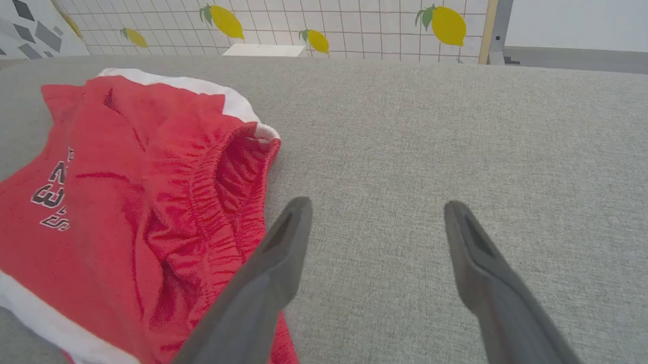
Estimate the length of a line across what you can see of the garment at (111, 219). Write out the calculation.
True size ~ 21.4 cm
Edge pixels: (27, 324), (219, 86)
Size in the image = sqrt((219 - 27)**2 + (324 - 86)**2) = 306 px
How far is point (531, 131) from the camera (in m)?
0.26
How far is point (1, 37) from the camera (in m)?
1.16
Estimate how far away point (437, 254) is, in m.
0.19
